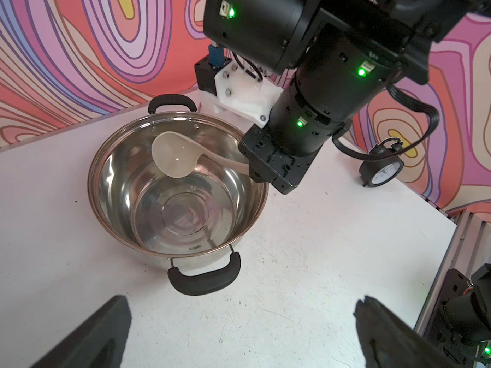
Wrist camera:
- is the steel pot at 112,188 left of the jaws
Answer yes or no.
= yes
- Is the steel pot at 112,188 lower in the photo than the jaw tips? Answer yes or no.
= no
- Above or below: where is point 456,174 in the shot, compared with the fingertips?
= above
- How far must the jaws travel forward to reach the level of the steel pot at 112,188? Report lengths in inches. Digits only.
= 10
